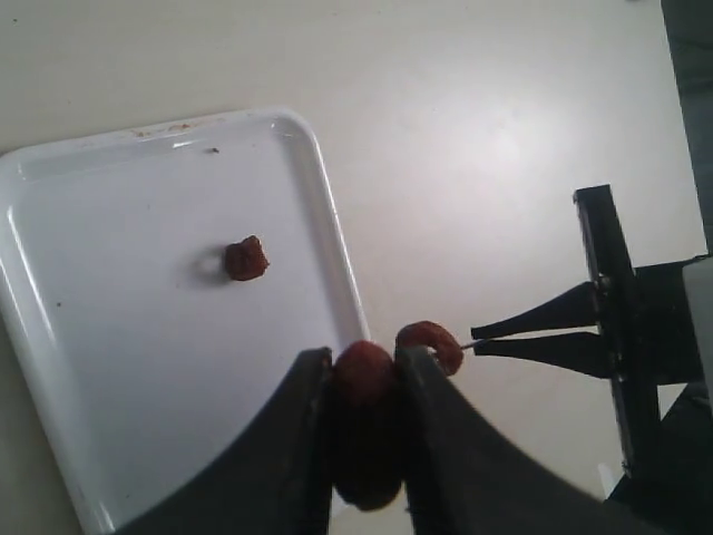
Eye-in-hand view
| estimated depth of the date near (362, 378) | 10.6 centimetres |
| distance from camera to pixel (389, 99) | 41.9 centimetres |
| depth order pixel (521, 490) vs pixel (324, 280) - farther | pixel (324, 280) |
| depth order pixel (674, 155) vs pixel (687, 97) - farther | pixel (687, 97) |
| pixel (33, 180)-to-pixel (290, 99) depth gap | 9.9 centimetres |
| distance pixel (33, 180) to the date near (362, 378) | 22.7 centimetres |
